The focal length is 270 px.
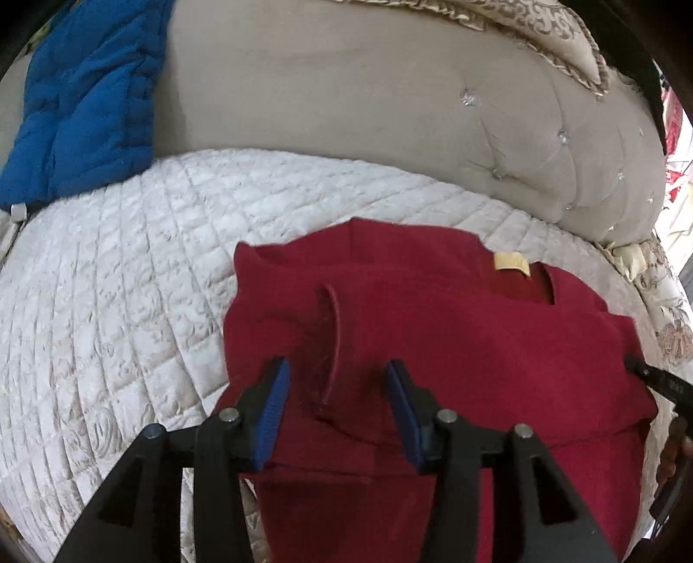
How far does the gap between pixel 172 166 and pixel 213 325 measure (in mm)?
270

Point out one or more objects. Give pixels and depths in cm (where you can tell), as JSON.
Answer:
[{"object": "yellow neck label", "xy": [512, 263], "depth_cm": 20.6}, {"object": "white quilted bed cover", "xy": [108, 303], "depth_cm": 15.3}, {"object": "small dark red shirt", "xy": [433, 329], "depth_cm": 13.6}, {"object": "beige tufted headboard", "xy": [390, 108], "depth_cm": 26.7}, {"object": "blue quilted garment", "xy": [87, 100]}]

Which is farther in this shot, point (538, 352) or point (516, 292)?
point (516, 292)

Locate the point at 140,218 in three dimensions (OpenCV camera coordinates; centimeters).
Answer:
(-20.1, -8.0, 21.1)

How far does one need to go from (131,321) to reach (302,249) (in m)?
0.136

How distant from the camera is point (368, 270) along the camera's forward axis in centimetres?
15.4

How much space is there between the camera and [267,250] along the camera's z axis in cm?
16.9

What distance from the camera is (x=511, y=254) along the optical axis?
211mm

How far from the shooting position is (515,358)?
0.133 meters

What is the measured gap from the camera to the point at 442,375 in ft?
0.407

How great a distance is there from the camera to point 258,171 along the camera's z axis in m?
0.275

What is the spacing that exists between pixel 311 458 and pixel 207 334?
101 mm

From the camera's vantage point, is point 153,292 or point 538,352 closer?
point 538,352

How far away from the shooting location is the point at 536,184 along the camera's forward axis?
0.923 feet

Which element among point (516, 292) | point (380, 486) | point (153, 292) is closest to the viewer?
point (380, 486)

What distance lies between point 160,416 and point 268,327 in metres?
0.088

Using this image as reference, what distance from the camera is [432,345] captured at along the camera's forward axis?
0.131 m

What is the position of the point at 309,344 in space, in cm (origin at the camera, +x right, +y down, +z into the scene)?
(-1.3, 2.4, 12.8)
